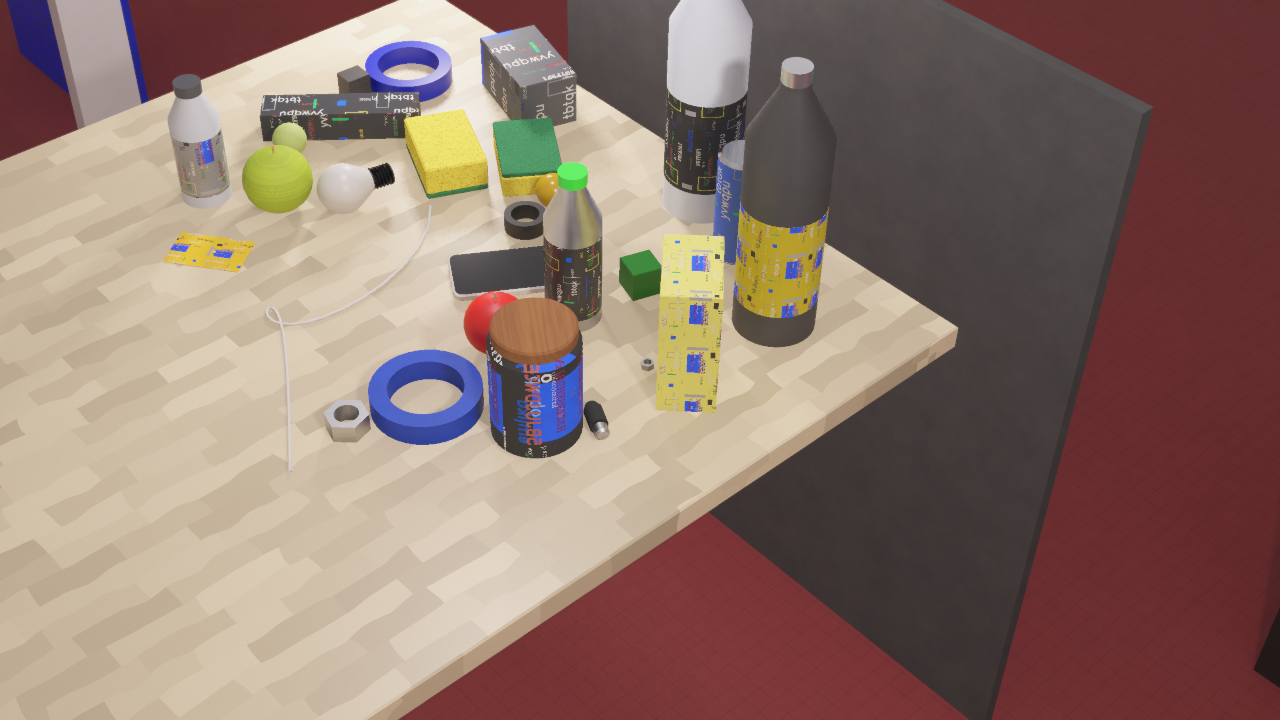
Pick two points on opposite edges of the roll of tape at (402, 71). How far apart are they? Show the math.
Real size ~ 10.4 cm
Opposite edges: (366, 71), (451, 71)
Size in pixels = 451 - 366 = 85 px
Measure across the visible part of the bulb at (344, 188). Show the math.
Real size ~ 6.8 cm
Opposite edges: (317, 188), (378, 188)
Size in pixels = 378 - 317 = 61 px
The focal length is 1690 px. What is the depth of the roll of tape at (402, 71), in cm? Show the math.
Distance from the camera = focal length * real size / size in pixels = 1690 * 10.4 / 85 = 206.8 cm
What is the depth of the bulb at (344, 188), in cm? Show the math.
Distance from the camera = focal length * real size / size in pixels = 1690 * 6.8 / 61 = 188.4 cm
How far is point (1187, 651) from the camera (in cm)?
264.5
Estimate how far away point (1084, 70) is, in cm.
391.0
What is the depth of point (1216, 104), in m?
3.815
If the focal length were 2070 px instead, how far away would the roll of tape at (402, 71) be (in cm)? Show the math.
Distance from the camera = focal length * real size / size in pixels = 2070 * 10.4 / 85 = 253.3 cm
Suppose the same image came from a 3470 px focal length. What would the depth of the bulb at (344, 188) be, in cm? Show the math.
Distance from the camera = focal length * real size / size in pixels = 3470 * 6.8 / 61 = 386.8 cm
